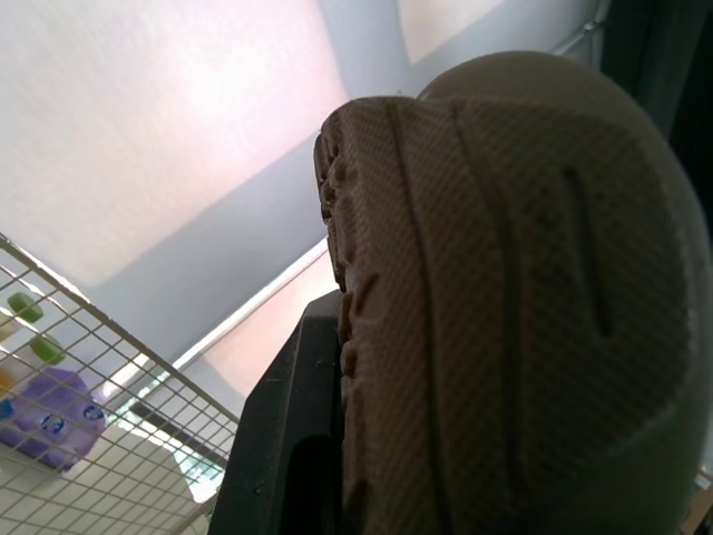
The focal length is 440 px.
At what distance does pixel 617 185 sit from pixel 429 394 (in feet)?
0.131

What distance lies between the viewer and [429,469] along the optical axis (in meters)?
0.063

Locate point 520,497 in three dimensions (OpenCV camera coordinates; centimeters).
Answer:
(2.3, 3.2, 6.1)

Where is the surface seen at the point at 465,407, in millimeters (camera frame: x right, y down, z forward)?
(15, 20, 62)

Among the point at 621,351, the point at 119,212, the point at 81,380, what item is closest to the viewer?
the point at 621,351

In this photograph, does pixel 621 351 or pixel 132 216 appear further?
pixel 132 216

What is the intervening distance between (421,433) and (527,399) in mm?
16

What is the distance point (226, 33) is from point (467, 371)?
2.729ft

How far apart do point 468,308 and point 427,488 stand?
2.6 centimetres

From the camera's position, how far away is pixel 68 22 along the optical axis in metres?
0.608

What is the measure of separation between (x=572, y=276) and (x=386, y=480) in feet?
0.133

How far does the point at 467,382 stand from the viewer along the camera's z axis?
0.062 metres

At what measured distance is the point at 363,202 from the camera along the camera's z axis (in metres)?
0.070

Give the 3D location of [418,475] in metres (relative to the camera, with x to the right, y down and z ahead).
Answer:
(0.009, 0.030, 0.063)

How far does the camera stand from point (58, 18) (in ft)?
1.963

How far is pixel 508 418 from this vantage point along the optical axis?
6.2 cm

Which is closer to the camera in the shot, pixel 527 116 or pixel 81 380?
pixel 527 116

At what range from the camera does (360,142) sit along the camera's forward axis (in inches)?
2.72

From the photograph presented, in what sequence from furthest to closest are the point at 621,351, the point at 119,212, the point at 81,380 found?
1. the point at 119,212
2. the point at 81,380
3. the point at 621,351

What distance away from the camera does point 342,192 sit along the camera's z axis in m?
0.073

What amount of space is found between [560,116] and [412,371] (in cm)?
4.3

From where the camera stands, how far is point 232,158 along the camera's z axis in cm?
87.7
